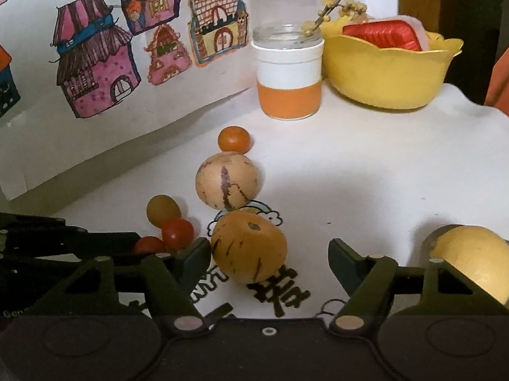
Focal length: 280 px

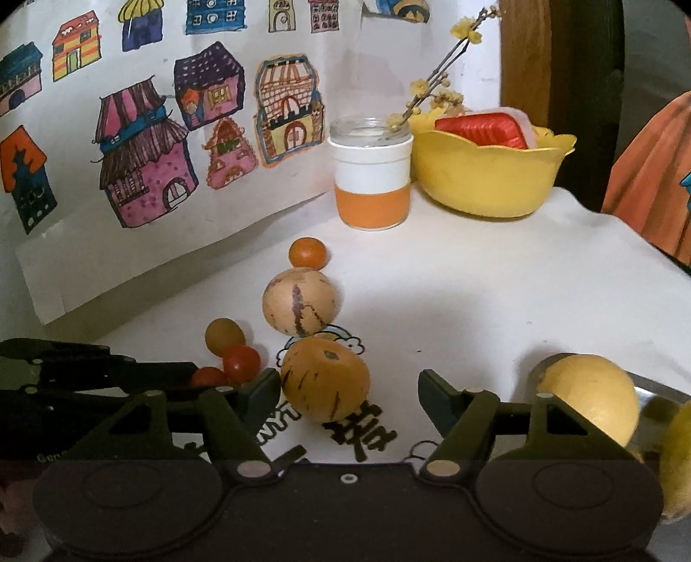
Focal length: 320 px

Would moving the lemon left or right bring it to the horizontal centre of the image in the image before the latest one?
left
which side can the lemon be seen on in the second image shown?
right
